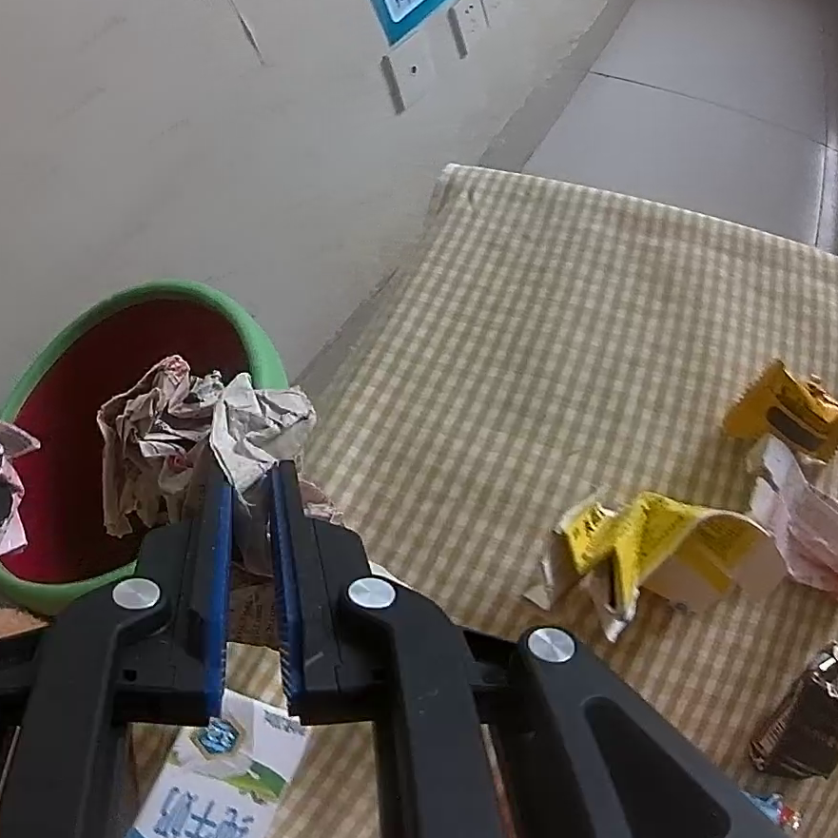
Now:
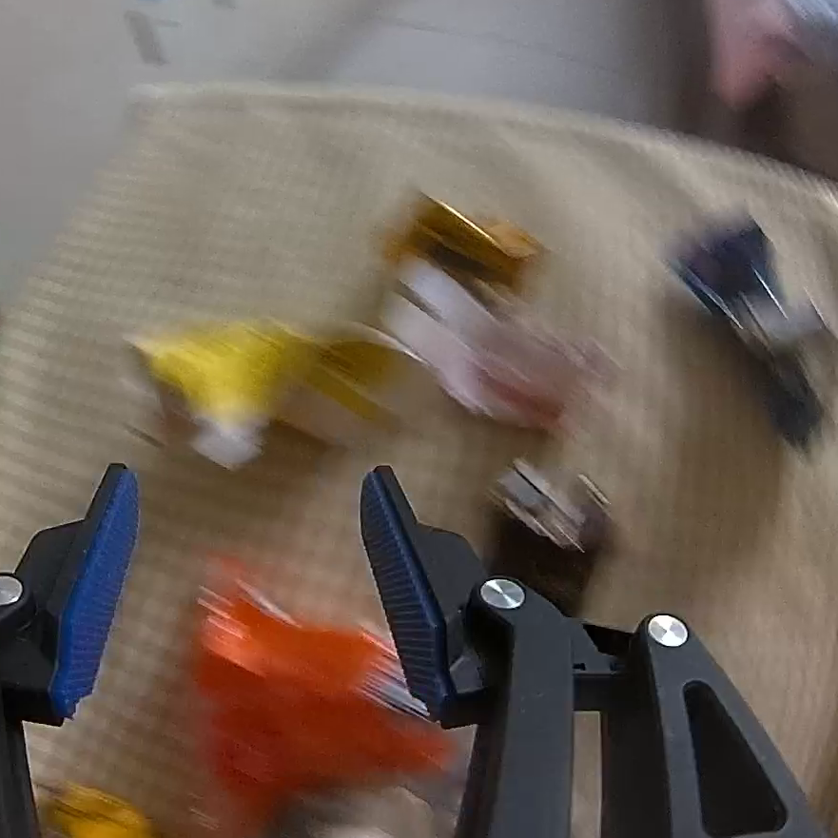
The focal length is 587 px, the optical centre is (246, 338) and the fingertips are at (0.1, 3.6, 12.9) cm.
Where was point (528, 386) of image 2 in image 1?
[835, 560]
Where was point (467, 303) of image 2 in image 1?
[797, 476]
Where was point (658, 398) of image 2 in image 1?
out of view
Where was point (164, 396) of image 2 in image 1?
[572, 569]
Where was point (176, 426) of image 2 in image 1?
[574, 599]
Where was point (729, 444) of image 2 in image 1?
out of view
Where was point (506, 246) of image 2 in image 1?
[828, 417]
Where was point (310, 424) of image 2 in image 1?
[667, 590]
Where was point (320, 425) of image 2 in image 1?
[675, 592]
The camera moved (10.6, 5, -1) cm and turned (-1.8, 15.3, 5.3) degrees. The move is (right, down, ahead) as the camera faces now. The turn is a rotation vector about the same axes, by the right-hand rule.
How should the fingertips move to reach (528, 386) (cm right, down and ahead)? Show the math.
Same point in image 1: (835, 560)
Lens distortion: too large to triangulate
Depth by eye ≈ 22.1 cm
Right of the camera ≈ 11.6 cm
Down from the camera ≈ 2.0 cm
Offset = (right, down, depth) - fingertips = (11.6, 2.0, 22.1) - (0.1, 3.6, 12.9) = (11.5, -1.6, 9.2) cm
If I closed now, would that point be between the fingertips? no
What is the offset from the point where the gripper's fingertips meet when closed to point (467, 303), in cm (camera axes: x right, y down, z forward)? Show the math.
Same point in image 1: (797, 476)
Lens distortion: too large to triangulate
Depth by eye ≈ 25.1 cm
Right of the camera ≈ 10.0 cm
Down from the camera ≈ -1.6 cm
Offset = (right, down, depth) - fingertips = (10.0, -1.6, 25.1) - (0.1, 3.6, 12.9) = (9.9, -5.2, 12.2) cm
If I closed now, would that point be between the fingertips? no
